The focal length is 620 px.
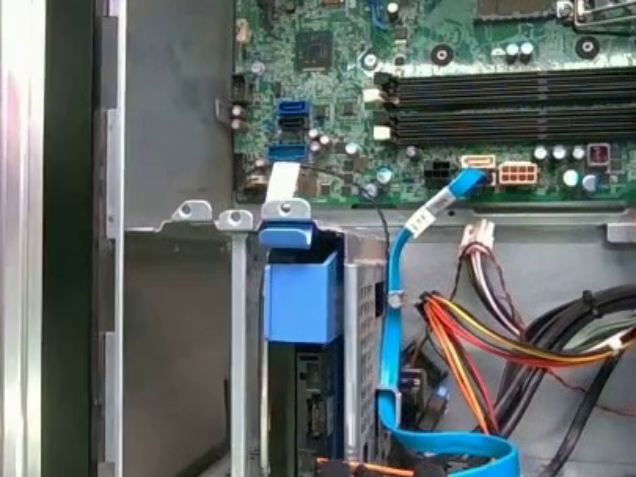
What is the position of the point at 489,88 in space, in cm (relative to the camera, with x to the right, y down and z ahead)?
(9.1, -8.0, 32.8)

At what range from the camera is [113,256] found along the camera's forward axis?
21.9 cm

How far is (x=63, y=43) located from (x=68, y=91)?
0.67 inches

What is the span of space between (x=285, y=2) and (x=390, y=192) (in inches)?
4.97

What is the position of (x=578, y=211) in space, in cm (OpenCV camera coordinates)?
(14.0, -1.5, 32.9)

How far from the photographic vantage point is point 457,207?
0.341 metres

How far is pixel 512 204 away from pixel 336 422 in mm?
175

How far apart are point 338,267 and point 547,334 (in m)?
0.124

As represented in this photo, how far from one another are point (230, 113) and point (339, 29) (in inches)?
3.14

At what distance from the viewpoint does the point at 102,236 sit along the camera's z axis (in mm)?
216

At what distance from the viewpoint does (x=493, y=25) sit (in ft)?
1.094

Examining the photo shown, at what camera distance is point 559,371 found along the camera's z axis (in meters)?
0.330

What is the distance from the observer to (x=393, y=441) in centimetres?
26.2

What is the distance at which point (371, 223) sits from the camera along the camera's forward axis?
1.164 feet

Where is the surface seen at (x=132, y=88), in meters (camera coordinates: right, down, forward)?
(-0.080, -0.065, 0.271)

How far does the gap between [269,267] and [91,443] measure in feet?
0.277

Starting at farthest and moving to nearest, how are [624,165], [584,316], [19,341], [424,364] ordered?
[19,341]
[424,364]
[624,165]
[584,316]

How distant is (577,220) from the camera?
329mm

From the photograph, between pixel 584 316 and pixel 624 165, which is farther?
pixel 624 165

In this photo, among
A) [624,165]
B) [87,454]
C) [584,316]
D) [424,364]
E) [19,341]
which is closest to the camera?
[87,454]

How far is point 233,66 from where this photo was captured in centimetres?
37.3

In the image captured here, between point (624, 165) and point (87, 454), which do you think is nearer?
point (87, 454)

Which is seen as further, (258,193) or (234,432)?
(258,193)
